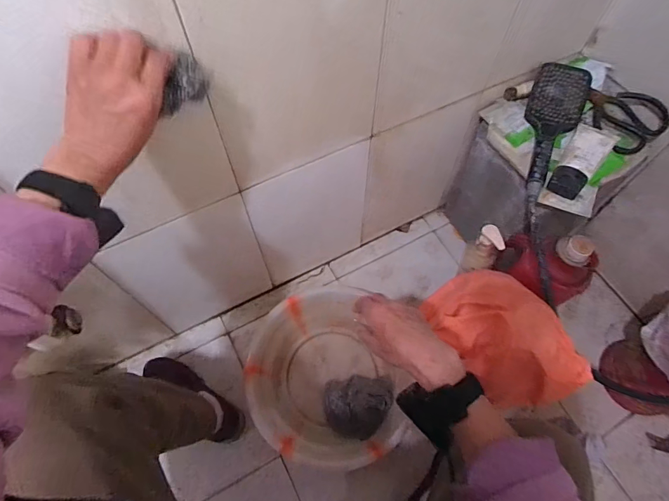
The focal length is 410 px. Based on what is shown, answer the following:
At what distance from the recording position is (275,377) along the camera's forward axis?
866 millimetres

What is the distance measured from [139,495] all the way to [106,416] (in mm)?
99

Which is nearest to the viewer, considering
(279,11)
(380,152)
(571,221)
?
(279,11)

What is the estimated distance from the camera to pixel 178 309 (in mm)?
860

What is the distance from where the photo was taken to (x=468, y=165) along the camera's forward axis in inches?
36.56

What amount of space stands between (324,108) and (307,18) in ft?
0.480

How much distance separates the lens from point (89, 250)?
339 mm

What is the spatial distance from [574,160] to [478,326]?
332 millimetres

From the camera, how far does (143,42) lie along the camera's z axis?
370mm

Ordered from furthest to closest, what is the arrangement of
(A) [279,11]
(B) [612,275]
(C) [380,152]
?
(B) [612,275], (C) [380,152], (A) [279,11]

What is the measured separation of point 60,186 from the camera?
0.355 metres

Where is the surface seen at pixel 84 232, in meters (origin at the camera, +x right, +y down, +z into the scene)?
(-0.202, -0.015, 0.327)

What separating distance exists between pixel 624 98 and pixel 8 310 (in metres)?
0.921

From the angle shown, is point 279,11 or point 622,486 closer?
point 279,11

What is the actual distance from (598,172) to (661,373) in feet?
1.182

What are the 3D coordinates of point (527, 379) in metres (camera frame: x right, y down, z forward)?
(0.287, 0.192, 0.606)

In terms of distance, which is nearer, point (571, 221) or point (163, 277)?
point (163, 277)

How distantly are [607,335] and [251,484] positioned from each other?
0.848 meters

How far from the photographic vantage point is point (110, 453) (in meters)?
0.464

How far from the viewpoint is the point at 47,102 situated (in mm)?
391

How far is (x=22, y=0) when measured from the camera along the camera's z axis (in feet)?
1.094

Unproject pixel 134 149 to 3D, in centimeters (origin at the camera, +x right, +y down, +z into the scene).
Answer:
(-19.0, -9.6, 38.6)

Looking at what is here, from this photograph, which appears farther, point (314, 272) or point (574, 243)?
point (314, 272)
